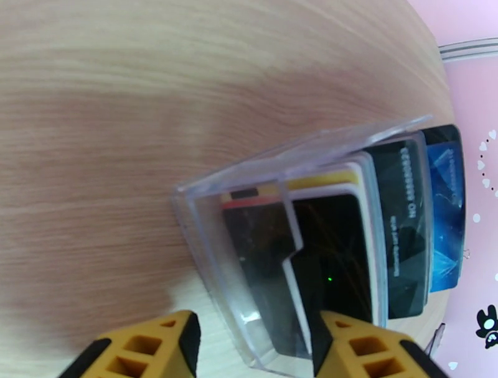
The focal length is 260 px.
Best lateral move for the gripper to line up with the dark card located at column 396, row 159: right.
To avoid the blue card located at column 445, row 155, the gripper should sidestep left.
